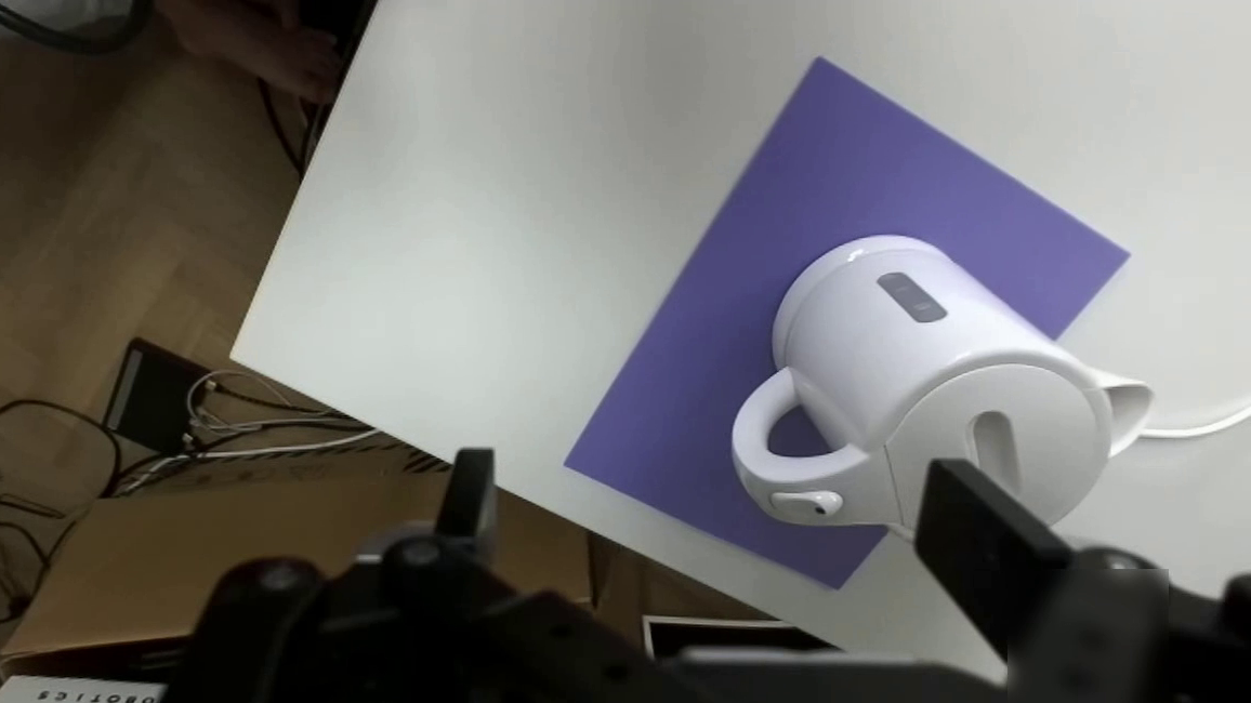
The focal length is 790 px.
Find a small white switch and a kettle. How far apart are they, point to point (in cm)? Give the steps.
Small white switch: at (806, 504), depth ≈ 41.6 cm
Kettle: at (867, 346), depth ≈ 43.4 cm
Gap in the image plane ≈ 9.2 cm
Depth gap = 43.4 - 41.6 = 1.8 cm
Distance = √(gap in the image plane² + depth gap²) = √(9.2² + 1.8²) = 9.4 cm
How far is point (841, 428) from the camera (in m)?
0.436
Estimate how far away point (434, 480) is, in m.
1.183
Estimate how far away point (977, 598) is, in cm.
13.9
